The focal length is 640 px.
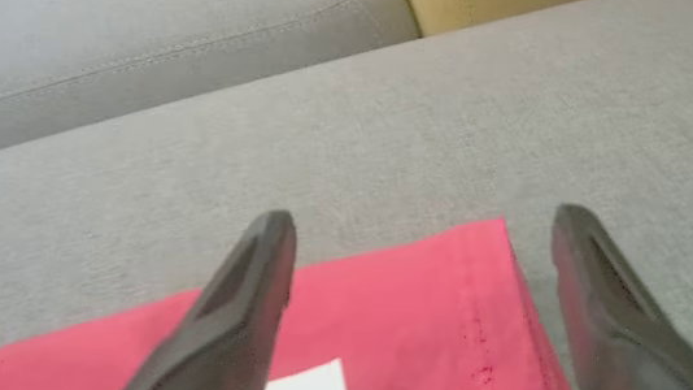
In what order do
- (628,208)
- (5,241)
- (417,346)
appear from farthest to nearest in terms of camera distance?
1. (5,241)
2. (628,208)
3. (417,346)

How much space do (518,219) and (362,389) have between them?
92 millimetres

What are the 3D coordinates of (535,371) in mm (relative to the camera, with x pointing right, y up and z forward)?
(45, -42, 149)

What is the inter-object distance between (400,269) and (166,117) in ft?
0.707

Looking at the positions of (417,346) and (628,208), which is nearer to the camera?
(417,346)

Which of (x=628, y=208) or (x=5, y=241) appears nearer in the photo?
(x=628, y=208)

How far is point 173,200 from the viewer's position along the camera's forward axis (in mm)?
275

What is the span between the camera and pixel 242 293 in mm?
93

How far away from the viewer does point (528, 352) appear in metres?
0.152

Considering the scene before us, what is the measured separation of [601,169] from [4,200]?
0.879 feet

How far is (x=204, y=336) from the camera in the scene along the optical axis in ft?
0.281

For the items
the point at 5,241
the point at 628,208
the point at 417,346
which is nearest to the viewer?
the point at 417,346

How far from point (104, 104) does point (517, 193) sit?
0.394 meters

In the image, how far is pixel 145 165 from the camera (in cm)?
30.8

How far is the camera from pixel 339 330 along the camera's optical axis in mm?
172

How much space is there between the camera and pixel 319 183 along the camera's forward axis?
0.261 metres

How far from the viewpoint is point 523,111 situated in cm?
27.1

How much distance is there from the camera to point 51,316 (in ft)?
0.778

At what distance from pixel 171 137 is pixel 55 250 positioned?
0.085 meters

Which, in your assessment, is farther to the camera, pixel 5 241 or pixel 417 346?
pixel 5 241

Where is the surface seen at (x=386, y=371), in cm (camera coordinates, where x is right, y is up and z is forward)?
(1.0, -4.3, 15.9)

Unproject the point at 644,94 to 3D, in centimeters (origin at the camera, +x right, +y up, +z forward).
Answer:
(12.8, 4.3, 26.3)

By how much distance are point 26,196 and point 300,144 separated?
0.432ft
